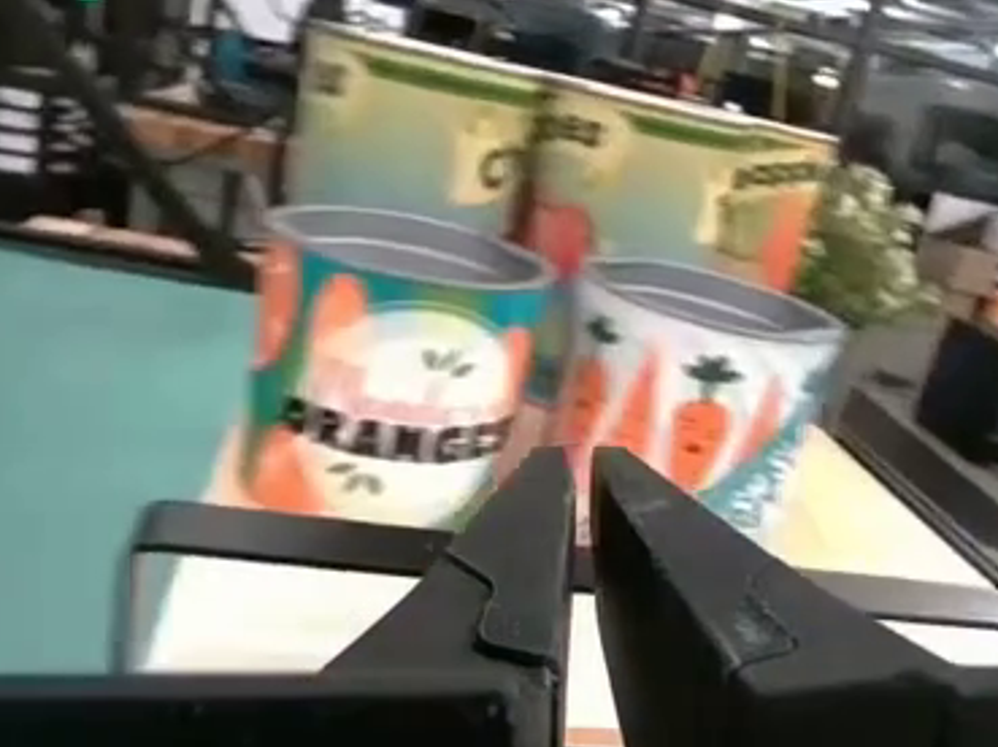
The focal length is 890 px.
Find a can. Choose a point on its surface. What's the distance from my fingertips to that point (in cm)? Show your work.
Where the fingertips would meet: at (598, 494), depth ≈ 10.9 cm
Can: at (401, 296), depth ≈ 19.1 cm
Ahead = object depth - fingertip depth = 19.1 - 10.9 = 8.2 cm
Right of the fingertips ≈ -3.5 cm
Down from the fingertips ≈ -2.9 cm
Total distance = sqrt(ahead^2 + right^2 + down^2) = sqrt(8.2^2 + (-3.5)^2 + (-2.9)^2) = 9.4 cm
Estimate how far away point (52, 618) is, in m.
0.33
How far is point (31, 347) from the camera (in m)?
0.53
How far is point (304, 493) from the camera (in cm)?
20.0
